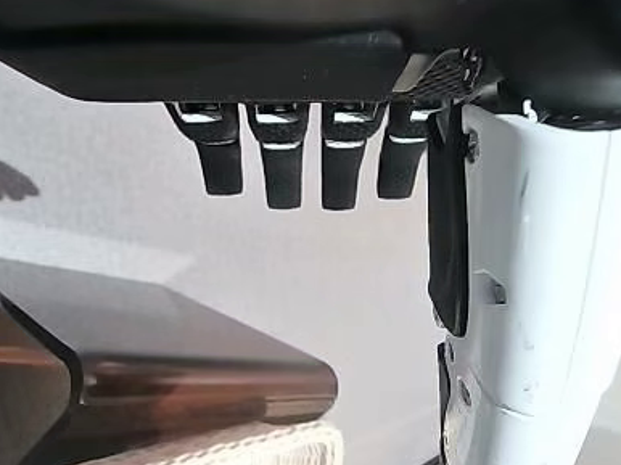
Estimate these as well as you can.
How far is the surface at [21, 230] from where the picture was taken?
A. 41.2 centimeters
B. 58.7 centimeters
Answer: B
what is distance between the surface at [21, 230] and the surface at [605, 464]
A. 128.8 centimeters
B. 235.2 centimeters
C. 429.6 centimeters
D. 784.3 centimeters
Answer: A
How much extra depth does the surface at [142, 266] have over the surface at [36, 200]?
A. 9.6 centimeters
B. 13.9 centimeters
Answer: A
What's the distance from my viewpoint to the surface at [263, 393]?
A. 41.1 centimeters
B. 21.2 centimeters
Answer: A
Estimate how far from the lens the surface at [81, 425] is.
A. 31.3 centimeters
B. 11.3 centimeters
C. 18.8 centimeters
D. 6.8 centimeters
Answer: A
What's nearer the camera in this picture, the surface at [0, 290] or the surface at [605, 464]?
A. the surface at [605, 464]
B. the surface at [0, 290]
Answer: B
